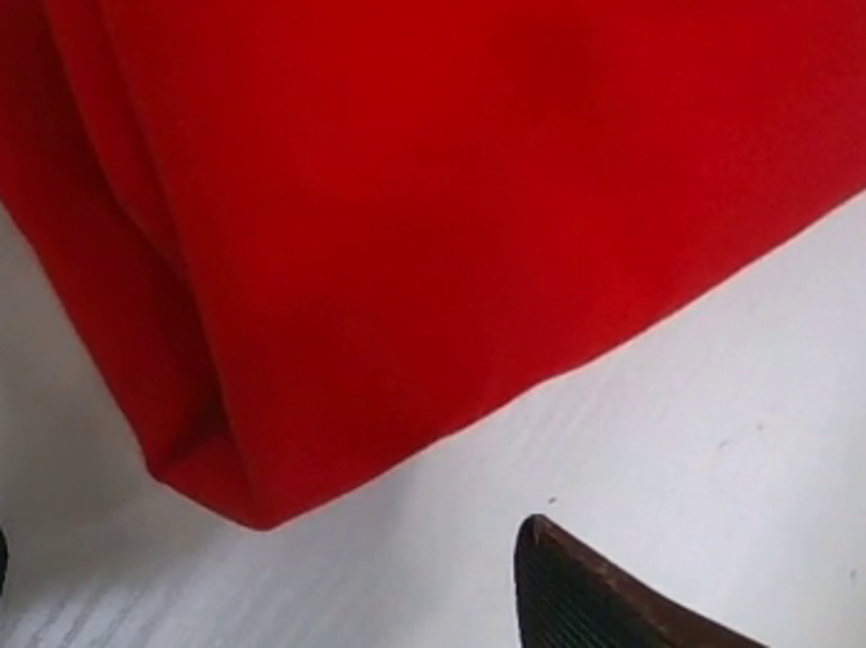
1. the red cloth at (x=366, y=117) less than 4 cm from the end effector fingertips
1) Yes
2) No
2) No
